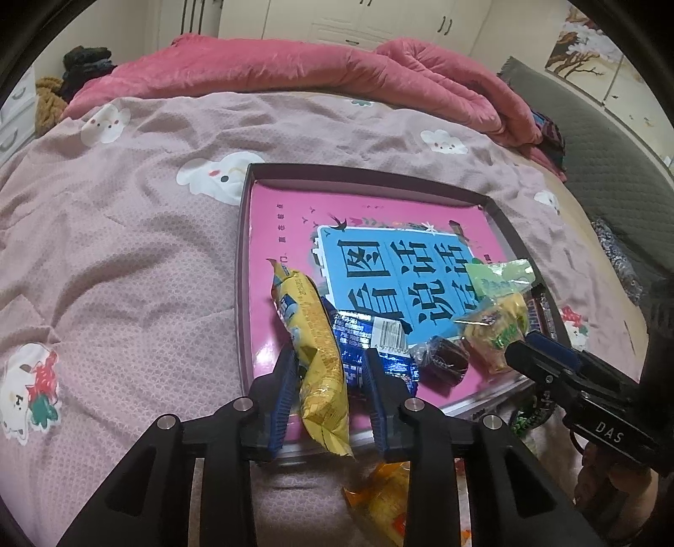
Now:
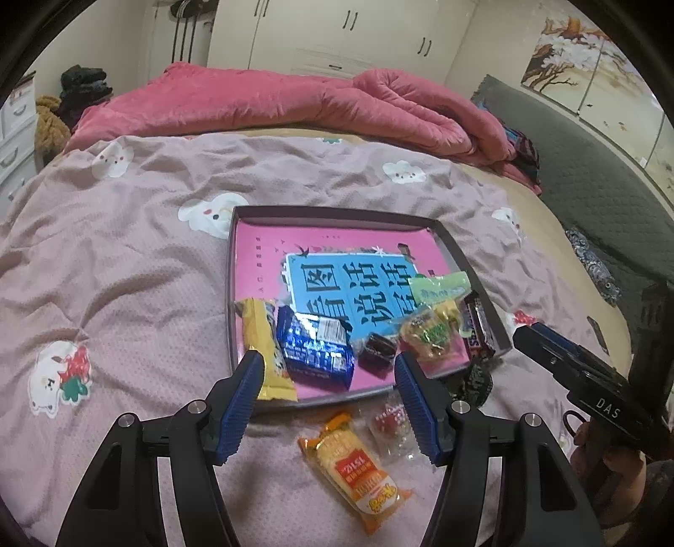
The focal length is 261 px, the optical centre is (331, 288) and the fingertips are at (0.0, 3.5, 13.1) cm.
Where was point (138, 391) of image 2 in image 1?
[114, 423]
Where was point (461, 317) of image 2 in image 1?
[527, 316]
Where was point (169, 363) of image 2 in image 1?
[155, 382]
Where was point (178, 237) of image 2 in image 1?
[173, 204]
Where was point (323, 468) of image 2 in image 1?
[378, 526]
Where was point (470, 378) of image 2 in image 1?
[544, 394]
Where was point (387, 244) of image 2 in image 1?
[438, 221]
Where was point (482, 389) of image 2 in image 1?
[551, 406]
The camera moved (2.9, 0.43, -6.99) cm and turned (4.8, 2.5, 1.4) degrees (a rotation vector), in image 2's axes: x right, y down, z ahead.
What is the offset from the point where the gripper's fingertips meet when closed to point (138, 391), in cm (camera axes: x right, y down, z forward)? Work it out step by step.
In image 1: (114, 423)
Lens distortion: too large to triangulate
Depth by eye ≈ 14.7 cm
Right of the camera ≈ -14.8 cm
Down from the camera ≈ 8.0 cm
From the fingertips = (right, down, depth) − fingertips = (-14.8, 8.0, 14.7) − (0.0, 3.5, 13.1) = (-14.8, 4.5, 1.6) cm
Between the fingers? no
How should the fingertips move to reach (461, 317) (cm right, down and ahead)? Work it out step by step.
In image 1: (527, 316)
Lens distortion: too large to triangulate
Depth by eye ≈ 26.5 cm
Right of the camera ≈ 14.5 cm
Down from the camera ≈ 3.3 cm
From the fingertips = (right, down, depth) − fingertips = (14.5, 3.3, 26.5) − (0.0, 3.5, 13.1) = (14.5, -0.2, 13.4) cm
Between the fingers? no
